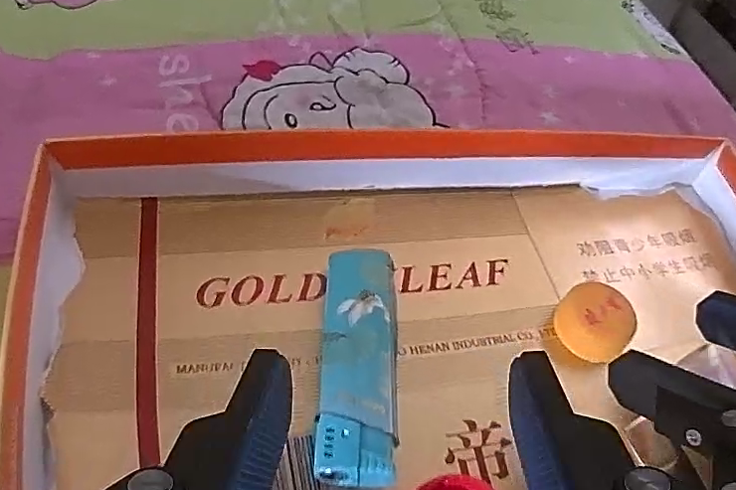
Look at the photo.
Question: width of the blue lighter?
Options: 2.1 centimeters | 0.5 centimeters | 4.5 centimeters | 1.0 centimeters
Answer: 2.1 centimeters

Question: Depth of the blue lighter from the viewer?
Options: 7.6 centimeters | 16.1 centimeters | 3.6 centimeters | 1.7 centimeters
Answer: 16.1 centimeters

